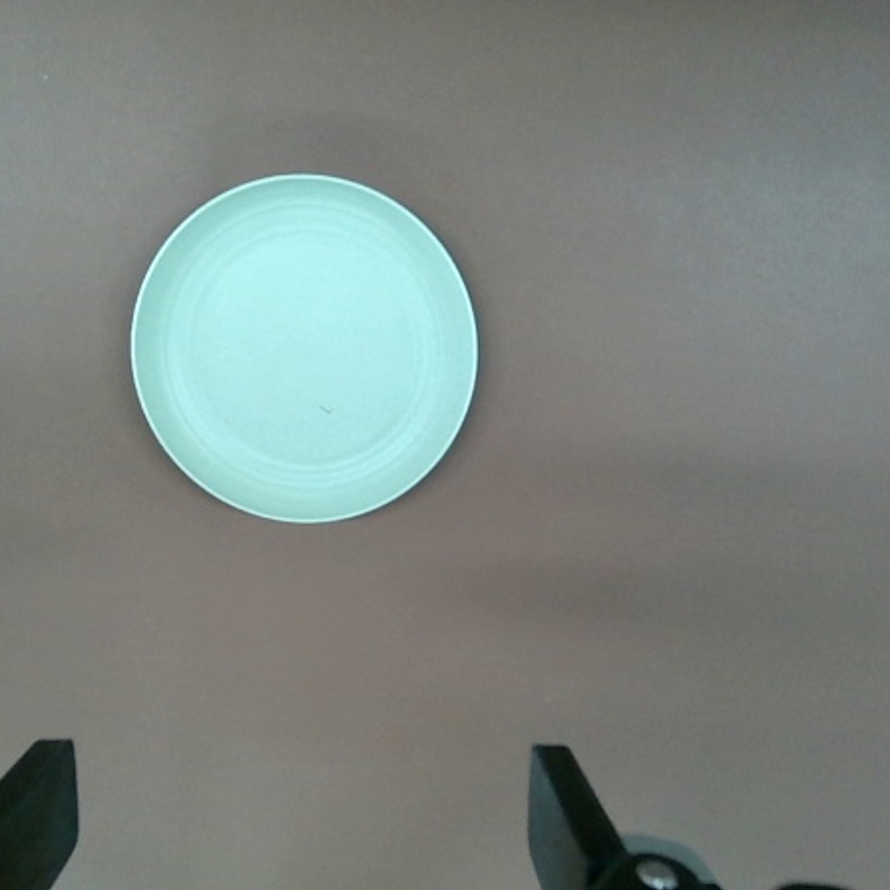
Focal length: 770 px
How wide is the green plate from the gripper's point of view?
22.9 cm.
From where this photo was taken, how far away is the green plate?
52.2 cm.
